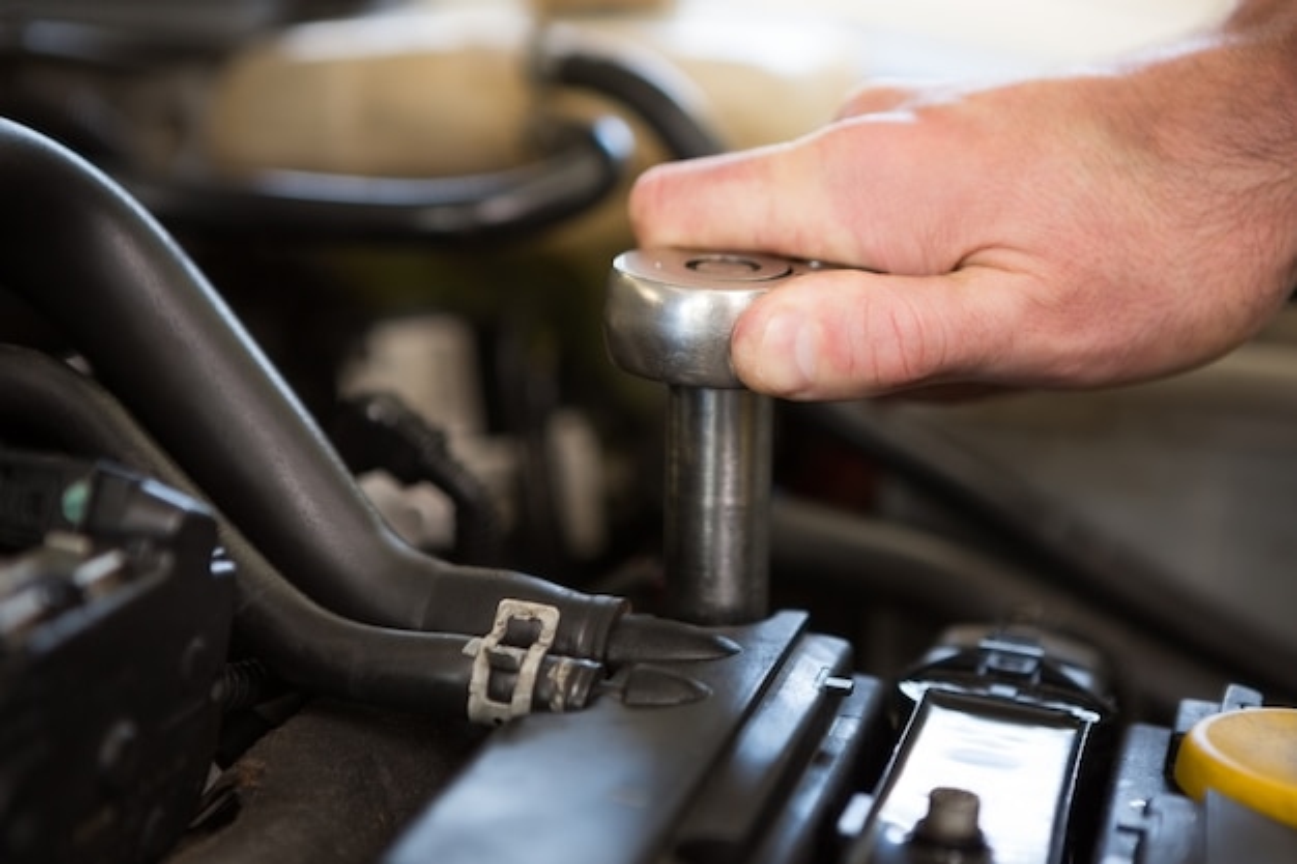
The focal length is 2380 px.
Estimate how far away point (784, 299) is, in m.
0.458
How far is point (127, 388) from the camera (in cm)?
46.9
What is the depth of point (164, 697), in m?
0.391
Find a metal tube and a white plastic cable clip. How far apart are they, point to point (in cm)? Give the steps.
Metal tube: at (717, 504), depth ~ 46.7 cm
White plastic cable clip: at (510, 659), depth ~ 42.9 cm
Offset across the image ~ 4.7 cm
Depth offset = 46.7 - 42.9 = 3.8 cm
Straight-line distance = sqrt(offset across the image**2 + depth offset**2) = sqrt(4.7**2 + 3.8**2) = 6.0 cm
